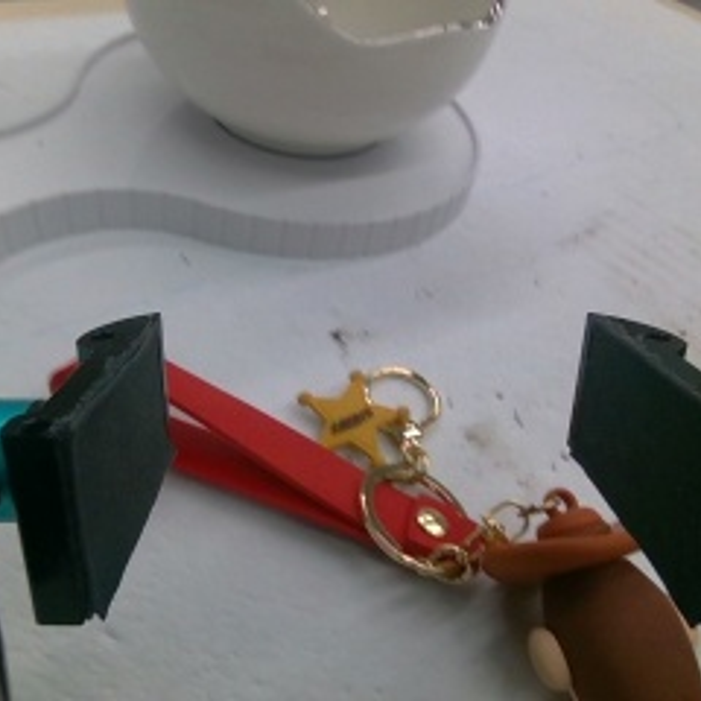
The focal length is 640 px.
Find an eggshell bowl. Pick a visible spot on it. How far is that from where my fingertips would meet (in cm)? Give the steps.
Where the fingertips would meet: at (369, 392), depth: about 11.4 cm
Eggshell bowl: at (316, 77), depth: about 19.6 cm
Forward = object depth - fingertip depth = 19.6 - 11.4 = 8.2 cm
Right of the fingertips: about -0.9 cm
Down from the fingertips: about -9.2 cm
Total distance = sqrt(forward^2 + right^2 + down^2) = sqrt(8.2^2 + (-0.9)^2 + (-9.2)^2) = 12.4 cm
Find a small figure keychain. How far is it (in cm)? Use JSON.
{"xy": [608, 646], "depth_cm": 12.4}
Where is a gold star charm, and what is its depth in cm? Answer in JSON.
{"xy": [354, 419], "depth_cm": 17.4}
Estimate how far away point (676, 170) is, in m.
0.336
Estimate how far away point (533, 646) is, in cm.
13.7
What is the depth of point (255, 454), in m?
0.149
